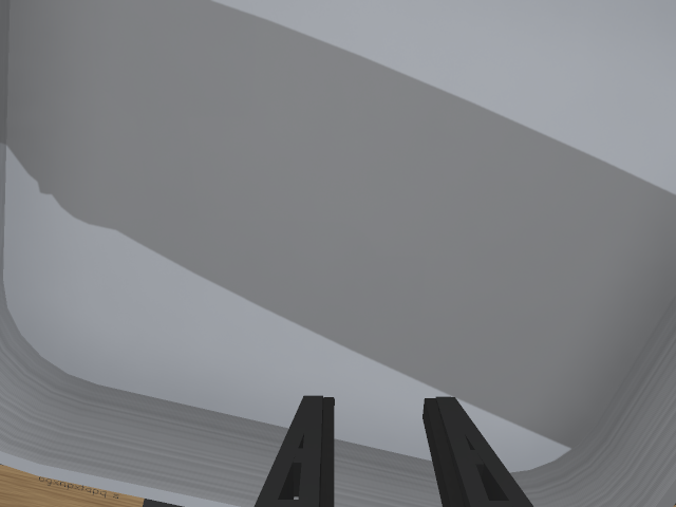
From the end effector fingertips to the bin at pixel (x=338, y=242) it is 12.4 centimeters.
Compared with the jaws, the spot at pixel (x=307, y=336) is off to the left.
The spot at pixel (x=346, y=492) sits 15.4 centimeters from the gripper's fingertips.
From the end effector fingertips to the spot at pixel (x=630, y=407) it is 19.3 centimeters.
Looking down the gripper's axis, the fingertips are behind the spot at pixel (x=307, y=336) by 12.2 centimeters.
